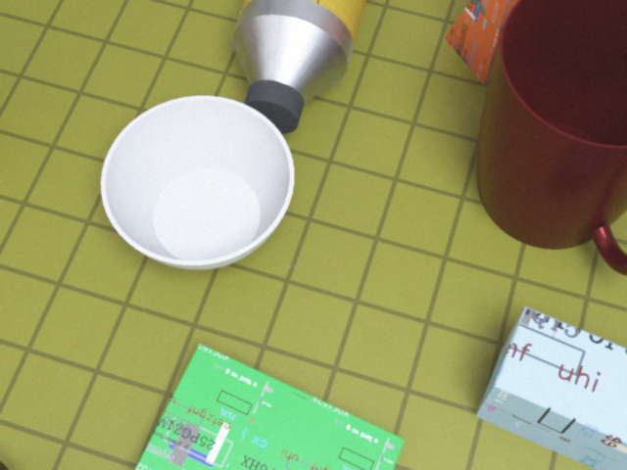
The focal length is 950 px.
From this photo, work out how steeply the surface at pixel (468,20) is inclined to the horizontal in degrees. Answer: About 90 deg
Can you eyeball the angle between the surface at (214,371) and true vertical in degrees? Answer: About 82 deg
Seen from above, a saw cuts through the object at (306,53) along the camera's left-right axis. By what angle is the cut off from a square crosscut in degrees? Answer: About 14 deg
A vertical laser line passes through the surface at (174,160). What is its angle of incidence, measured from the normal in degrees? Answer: About 63 deg
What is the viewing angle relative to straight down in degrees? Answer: About 25 deg
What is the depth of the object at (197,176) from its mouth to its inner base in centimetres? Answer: About 4 centimeters
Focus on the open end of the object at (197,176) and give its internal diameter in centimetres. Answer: About 9 centimeters
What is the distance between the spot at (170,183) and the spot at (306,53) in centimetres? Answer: About 10 centimeters
